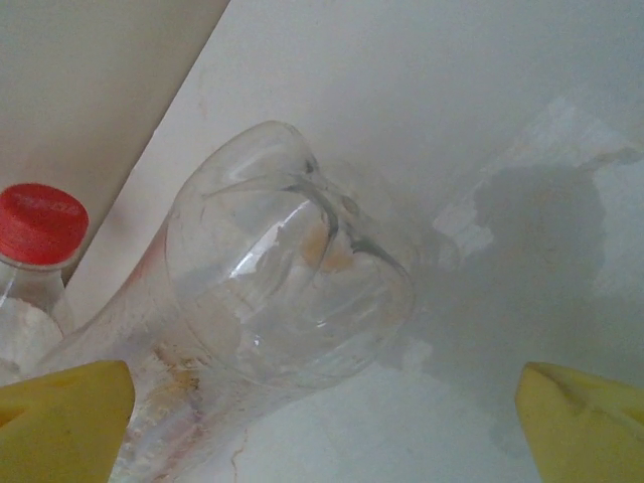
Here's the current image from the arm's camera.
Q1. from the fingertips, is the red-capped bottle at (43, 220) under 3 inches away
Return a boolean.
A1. False

